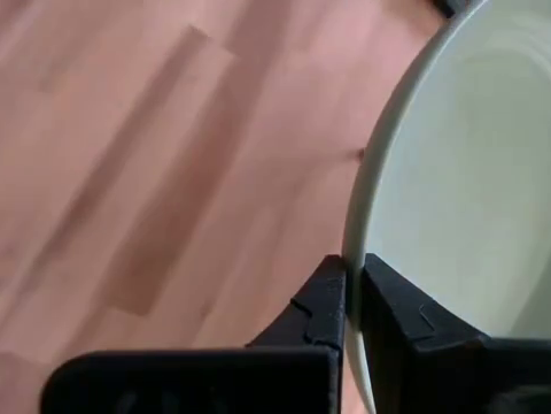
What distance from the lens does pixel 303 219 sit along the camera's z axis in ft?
1.188

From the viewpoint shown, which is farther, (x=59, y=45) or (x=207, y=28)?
(x=207, y=28)

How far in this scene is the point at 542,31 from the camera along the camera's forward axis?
143mm

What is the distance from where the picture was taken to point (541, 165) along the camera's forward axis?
6.74 inches

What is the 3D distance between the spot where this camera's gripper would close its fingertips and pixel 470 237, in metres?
0.081

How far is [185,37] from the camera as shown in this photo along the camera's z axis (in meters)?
0.318

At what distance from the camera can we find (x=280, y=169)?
13.87 inches

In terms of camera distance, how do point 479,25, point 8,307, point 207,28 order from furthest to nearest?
point 207,28, point 8,307, point 479,25

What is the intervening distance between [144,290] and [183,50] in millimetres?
198

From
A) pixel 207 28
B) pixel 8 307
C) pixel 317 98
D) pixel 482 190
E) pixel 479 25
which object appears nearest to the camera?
pixel 479 25

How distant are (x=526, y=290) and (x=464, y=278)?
0.056 meters

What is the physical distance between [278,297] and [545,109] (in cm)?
26.0

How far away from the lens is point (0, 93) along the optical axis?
269mm

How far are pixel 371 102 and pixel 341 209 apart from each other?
0.123 metres

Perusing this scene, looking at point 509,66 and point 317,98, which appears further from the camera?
point 317,98

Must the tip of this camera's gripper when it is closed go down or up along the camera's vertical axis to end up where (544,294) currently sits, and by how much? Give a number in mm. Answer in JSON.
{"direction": "down", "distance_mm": 29}

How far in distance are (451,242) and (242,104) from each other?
23.9 centimetres

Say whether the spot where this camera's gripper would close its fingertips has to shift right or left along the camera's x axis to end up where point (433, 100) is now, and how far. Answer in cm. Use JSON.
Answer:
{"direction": "right", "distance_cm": 3.4}

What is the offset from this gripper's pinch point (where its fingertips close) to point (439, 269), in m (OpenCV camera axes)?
(0.046, 0.007, 0.041)

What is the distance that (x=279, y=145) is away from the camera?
0.353 meters

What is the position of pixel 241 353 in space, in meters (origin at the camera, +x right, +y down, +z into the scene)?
(-0.003, 0.014, 0.036)

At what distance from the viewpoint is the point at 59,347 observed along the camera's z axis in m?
0.281

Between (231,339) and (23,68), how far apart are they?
257 mm

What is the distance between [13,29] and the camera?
0.893 ft

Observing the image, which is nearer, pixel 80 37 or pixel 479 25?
pixel 479 25

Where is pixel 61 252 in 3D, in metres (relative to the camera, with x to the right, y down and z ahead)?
(-0.152, 0.032, 0.282)

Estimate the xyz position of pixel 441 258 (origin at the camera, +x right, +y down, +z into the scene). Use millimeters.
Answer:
(69, 21, 149)
